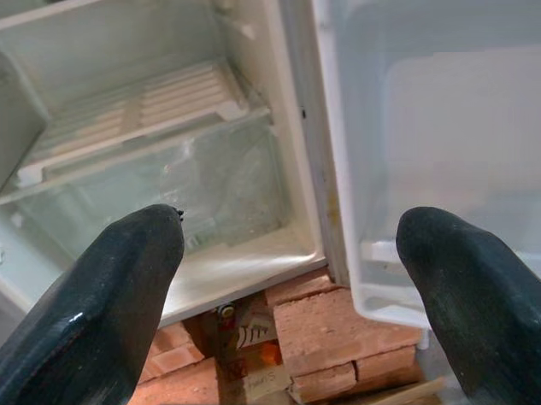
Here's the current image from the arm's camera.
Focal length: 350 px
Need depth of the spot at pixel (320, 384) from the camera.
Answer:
approx. 21.3 inches
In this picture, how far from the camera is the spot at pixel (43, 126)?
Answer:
approx. 22.9 inches
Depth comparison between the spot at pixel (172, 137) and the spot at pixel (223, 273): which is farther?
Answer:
the spot at pixel (223, 273)
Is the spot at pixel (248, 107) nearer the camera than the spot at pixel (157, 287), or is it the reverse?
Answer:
the spot at pixel (157, 287)
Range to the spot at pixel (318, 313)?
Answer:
approx. 21.3 inches
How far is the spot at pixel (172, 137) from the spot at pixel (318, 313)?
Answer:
approx. 13.3 inches
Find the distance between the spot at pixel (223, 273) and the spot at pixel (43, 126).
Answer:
approx. 15.3 inches
